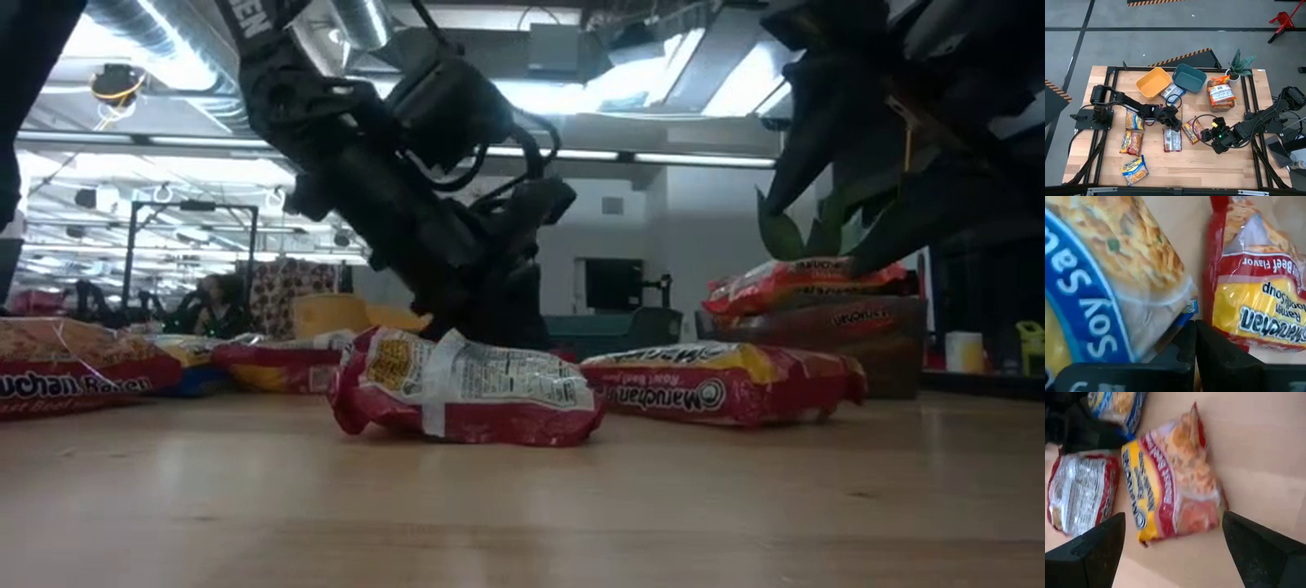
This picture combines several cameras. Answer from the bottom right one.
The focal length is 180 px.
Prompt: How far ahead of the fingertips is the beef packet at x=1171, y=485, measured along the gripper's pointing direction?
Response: about 6.3 centimetres

